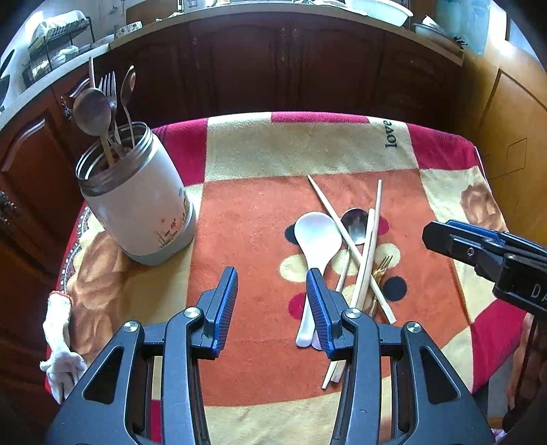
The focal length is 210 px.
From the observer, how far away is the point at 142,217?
0.162 metres

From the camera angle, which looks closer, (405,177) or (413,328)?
(413,328)

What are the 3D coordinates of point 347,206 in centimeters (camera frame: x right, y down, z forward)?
(9.8, -2.3, 25.8)

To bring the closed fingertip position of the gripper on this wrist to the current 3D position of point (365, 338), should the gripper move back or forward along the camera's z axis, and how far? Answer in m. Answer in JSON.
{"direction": "back", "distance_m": 0.068}

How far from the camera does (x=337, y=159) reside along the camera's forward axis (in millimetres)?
288

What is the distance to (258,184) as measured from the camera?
276 mm

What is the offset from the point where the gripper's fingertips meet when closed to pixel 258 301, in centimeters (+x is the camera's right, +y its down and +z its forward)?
(-1.1, 3.9, 6.4)

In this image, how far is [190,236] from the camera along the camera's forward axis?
226 millimetres

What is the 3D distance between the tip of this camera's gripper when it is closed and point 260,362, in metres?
0.095

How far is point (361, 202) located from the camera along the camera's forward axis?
26.3 centimetres

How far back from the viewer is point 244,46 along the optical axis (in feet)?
2.060

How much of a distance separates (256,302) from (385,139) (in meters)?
0.311

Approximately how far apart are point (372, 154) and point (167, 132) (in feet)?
1.051

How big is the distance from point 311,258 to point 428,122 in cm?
124.5

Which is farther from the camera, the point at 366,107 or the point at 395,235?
the point at 366,107

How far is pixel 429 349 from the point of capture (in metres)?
0.051

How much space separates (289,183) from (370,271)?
0.153 metres

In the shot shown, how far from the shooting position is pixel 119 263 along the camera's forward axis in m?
0.211

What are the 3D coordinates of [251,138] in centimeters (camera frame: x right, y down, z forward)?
(-2.7, -12.2, 28.3)

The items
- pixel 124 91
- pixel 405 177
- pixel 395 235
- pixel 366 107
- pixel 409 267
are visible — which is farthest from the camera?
pixel 366 107

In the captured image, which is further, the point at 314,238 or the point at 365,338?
the point at 314,238

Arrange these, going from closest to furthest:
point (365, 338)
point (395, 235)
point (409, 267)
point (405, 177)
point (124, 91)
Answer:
point (365, 338) → point (124, 91) → point (409, 267) → point (395, 235) → point (405, 177)

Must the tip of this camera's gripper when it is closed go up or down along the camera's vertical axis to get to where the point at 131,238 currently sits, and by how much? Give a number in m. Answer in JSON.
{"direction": "up", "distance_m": 0.021}

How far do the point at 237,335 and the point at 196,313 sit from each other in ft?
0.388

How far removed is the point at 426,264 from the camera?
20.8 centimetres

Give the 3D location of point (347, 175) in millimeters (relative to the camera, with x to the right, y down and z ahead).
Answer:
(109, -69, 283)

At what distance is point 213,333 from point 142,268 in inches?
7.34
